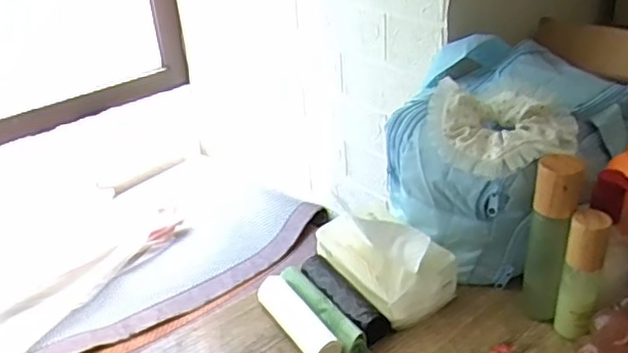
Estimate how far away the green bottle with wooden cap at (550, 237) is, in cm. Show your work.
Edge pixels: (563, 154), (539, 320)
Actual size ≈ 16.5 cm
Size in pixels = √((563 - 539)² + (320 - 154)²) = 168 px
Focal length ≈ 630 px
Distance = focal length · actual size / size in pixels = 630 · 16.5 / 168 = 61.9 cm
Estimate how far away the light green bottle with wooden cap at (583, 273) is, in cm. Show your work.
Edge pixels: (593, 209), (570, 339)
Actual size ≈ 12.6 cm
Size in pixels = √((593 - 570)² + (339 - 209)²) = 132 px
Distance = focal length · actual size / size in pixels = 630 · 12.6 / 132 = 60.1 cm
